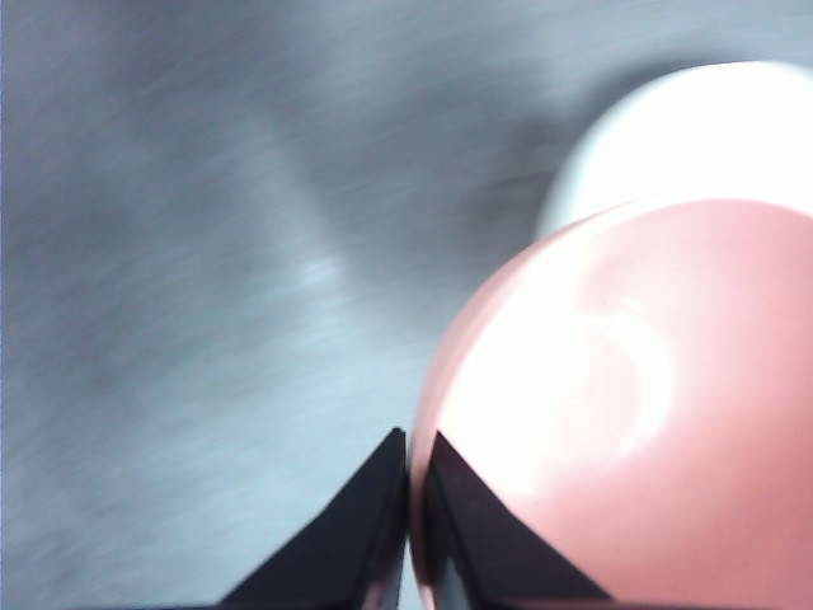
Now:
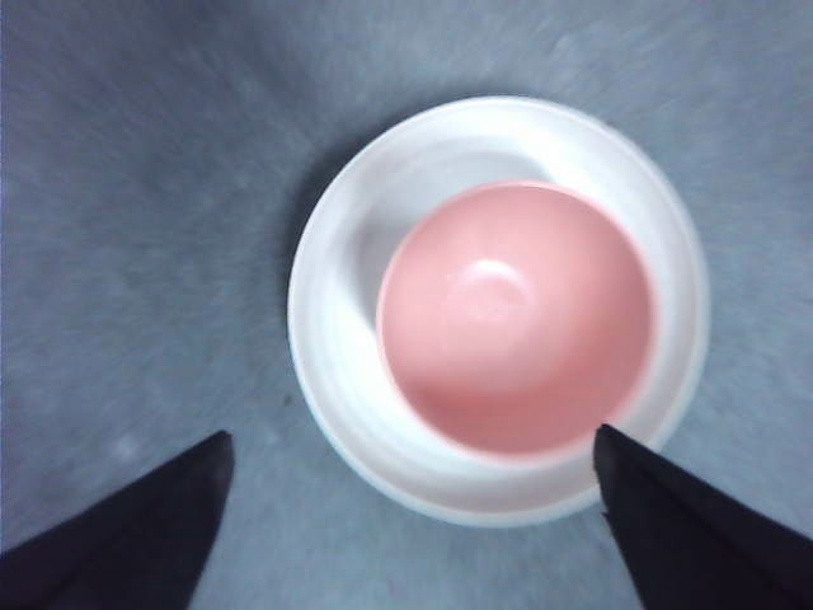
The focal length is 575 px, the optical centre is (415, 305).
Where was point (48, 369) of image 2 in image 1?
[274, 152]
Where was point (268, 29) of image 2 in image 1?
out of view
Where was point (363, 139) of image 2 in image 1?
[659, 65]
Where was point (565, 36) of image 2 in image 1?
out of view
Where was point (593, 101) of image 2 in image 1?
out of view
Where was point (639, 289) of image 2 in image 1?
out of view
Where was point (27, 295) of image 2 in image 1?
[283, 63]
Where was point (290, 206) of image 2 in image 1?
[571, 97]
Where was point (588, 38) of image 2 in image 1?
out of view
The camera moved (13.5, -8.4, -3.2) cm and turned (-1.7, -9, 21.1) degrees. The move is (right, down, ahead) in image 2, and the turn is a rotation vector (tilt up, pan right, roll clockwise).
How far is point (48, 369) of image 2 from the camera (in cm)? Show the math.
Same point in image 1: (274, 152)
Lens distortion: small
With the camera's turn undone = (274, 152) rotated by (1.7, 9, -21.1) degrees = (317, 183)
Shift in x = 317 - 48 = 269 px
Pixels from centre = 317 - 415 = -98 px
Depth = (focal length · move right - pixels from centre · move ahead) / shift = (575 · 13.5 - (-98) · (-3.2)) / 269 = (7762.5 - 313.6) / 269 = 7448.9 / 269 = 27.7 cm
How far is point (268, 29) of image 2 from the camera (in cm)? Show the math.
Same point in image 1: out of view, so can't triangulate
Depth by eye ≈ 28.5 cm
